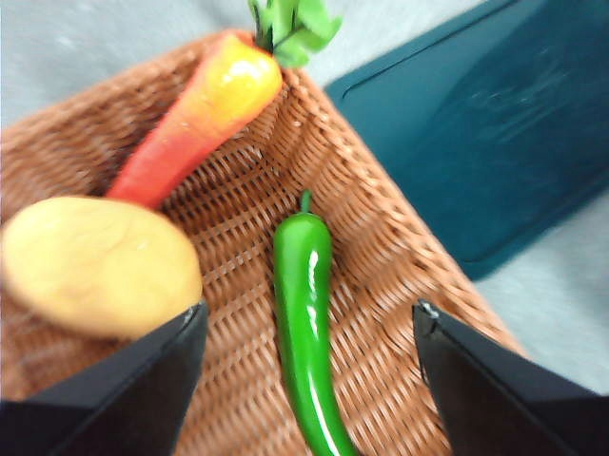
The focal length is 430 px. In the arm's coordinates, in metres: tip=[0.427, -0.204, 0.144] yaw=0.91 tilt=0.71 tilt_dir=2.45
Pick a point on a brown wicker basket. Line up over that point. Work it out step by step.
Brown wicker basket: pixel (70, 147)
Spot straight below the gripper: (307, 345)
Error right in the picture ~ -0.130 m
Error up in the picture ~ 0.105 m
Picture right, in the arm's axes = (cos(yaw), sin(yaw)) = (cos(0.91), sin(0.91)) = (0.614, 0.790)
Picture up, in the arm's axes = (-sin(yaw), cos(yaw)) = (-0.790, 0.614)
Move = error right * picture right + error up * picture up = -0.130 * (0.614, 0.790) + 0.105 * (-0.790, 0.614) = (-0.163, -0.038) m
Goal = tip + move = (0.427, -0.204) + (-0.163, -0.038) = (0.264, -0.242) m
Length of the move = sqrt((-0.163)**2 + (-0.038)**2) = 0.167 m
Lined up before the move (within 0.02 m)? 0.167 >= 0.02, so no
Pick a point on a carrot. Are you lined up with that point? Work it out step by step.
Carrot: pixel (235, 81)
Spot straight below the gripper: (307, 345)
Error right in the picture ~ -0.037 m
Error up in the picture ~ 0.129 m
Picture right, in the arm's axes = (cos(yaw), sin(yaw)) = (cos(0.91), sin(0.91)) = (0.614, 0.790)
Picture up, in the arm's axes = (-sin(yaw), cos(yaw)) = (-0.790, 0.614)
Move = error right * picture right + error up * picture up = -0.037 * (0.614, 0.790) + 0.129 * (-0.790, 0.614) = (-0.125, 0.050) m
Goal = tip + move = (0.427, -0.204) + (-0.125, 0.050) = (0.302, -0.154) m
Length of the move = sqrt((-0.125)**2 + 0.050**2) = 0.135 m
Lined up (within 0.02 m)? 0.135 >= 0.02, so no
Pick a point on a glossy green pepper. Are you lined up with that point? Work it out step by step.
Glossy green pepper: pixel (303, 242)
Spot straight below the gripper: (307, 345)
Error right in the picture ~ -0.002 m
Error up in the picture ~ 0.053 m
Picture right, in the arm's axes = (cos(yaw), sin(yaw)) = (cos(0.91), sin(0.91)) = (0.614, 0.790)
Picture up, in the arm's axes = (-sin(yaw), cos(yaw)) = (-0.790, 0.614)
Move = error right * picture right + error up * picture up = -0.002 * (0.614, 0.790) + 0.053 * (-0.790, 0.614) = (-0.043, 0.031) m
Goal = tip + move = (0.427, -0.204) + (-0.043, 0.031) = (0.384, -0.173) m
Length of the move = sqrt((-0.043)**2 + 0.031**2) = 0.053 m
Lined up (within 0.02 m)? 0.053 >= 0.02, so no
